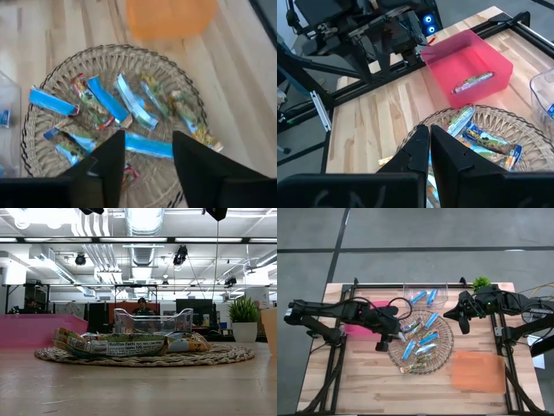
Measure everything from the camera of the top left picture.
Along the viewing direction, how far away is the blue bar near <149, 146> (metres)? About 0.334 metres.
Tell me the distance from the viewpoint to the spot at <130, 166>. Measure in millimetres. About 346 millimetres.
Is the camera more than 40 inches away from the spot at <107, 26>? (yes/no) No.
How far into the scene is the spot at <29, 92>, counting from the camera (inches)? About 16.2 inches.
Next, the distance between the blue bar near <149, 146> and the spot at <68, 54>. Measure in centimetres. About 28.8 centimetres.
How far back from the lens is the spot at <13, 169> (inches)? About 14.1 inches.
